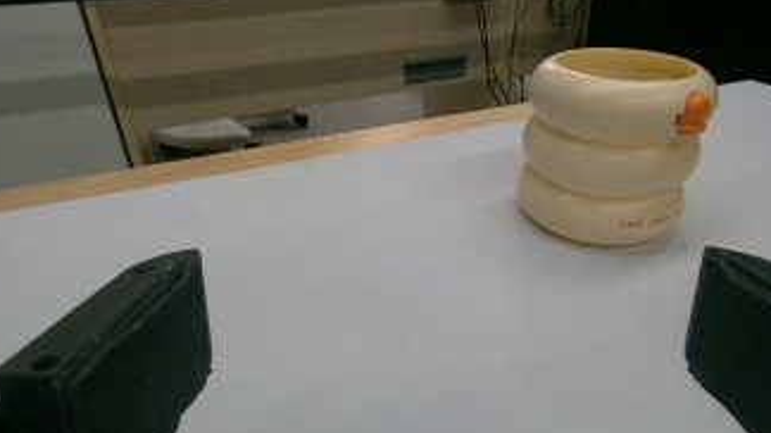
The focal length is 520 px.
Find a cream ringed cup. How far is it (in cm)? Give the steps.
Location: (615, 153)
Endpoints: (525, 136), (698, 157)
Apparent size = √((698 − 525)² + (157 − 136)²) = 174 px
True size ≈ 9.5 cm
Depth = focal length × true size / apparent size = 520 × 9.5 / 174 = 28.4 cm
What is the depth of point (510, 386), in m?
0.222
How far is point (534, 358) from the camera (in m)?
0.236
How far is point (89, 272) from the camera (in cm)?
30.0
